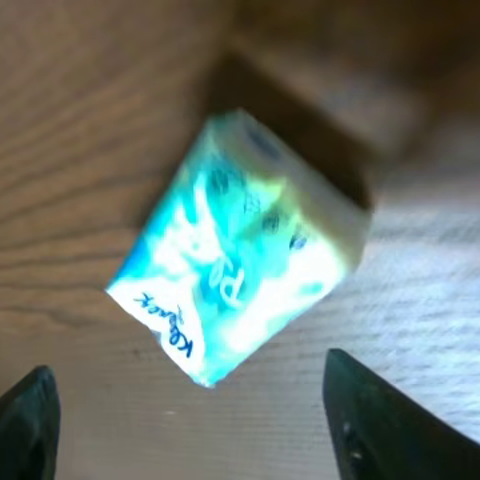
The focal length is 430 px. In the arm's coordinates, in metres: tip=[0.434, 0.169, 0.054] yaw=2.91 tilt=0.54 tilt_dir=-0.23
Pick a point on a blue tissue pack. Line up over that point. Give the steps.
Blue tissue pack: at (235, 247)
Going straight down, the gripper lands at: (233, 328)
Offset right in the picture ≈ -0.001 m
Offset up in the picture ≈ 0.023 m
Picture right, in the arm's axes = (cos(yaw), sin(yaw)) = (cos(2.91), sin(2.91)) = (-0.973, 0.230)
Picture up, in the arm's axes = (-sin(yaw), cos(yaw)) = (-0.230, -0.973)
Move = offset right × picture right + offset up × picture up = -0.001 × (-0.973, 0.230) + 0.023 × (-0.230, -0.973) = (-0.004, -0.023) m
Target = tip + move = (0.434, 0.169) + (-0.004, -0.023) = (0.430, 0.146) m
Distance to move = √((-0.004)² + (-0.023)²) = 0.023 m
Already lined up (within 0.02 m)? 0.023 ≥ 0.02, so no
